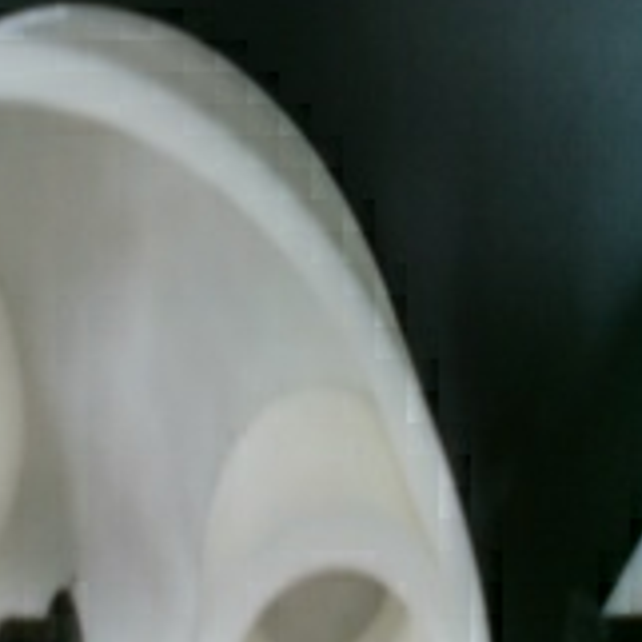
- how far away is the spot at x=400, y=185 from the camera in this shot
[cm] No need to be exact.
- That's 9 cm.
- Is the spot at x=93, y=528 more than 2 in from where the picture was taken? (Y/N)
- Y.
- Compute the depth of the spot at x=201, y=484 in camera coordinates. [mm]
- Its depth is about 86 mm.
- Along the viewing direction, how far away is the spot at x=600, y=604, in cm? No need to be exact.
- The depth is 10 cm.
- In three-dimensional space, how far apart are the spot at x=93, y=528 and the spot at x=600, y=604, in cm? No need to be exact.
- Close to 8 cm.
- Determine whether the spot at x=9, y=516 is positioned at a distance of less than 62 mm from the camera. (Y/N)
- N.
